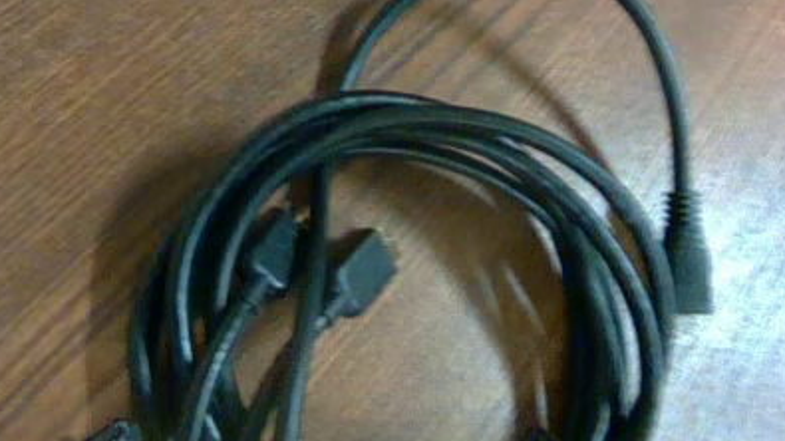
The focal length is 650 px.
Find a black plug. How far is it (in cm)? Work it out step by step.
Location: (686, 239)
Endpoints: (675, 191), (698, 312)
Apparent span = √((698 − 675)² + (312 − 191)²) = 123 px
Real span ≈ 4.0 cm
Distance = focal length × real span / apparent span = 650 × 4.0 / 123 = 21.1 cm
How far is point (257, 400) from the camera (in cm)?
15.3
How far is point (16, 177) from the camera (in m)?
0.16
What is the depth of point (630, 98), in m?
0.23
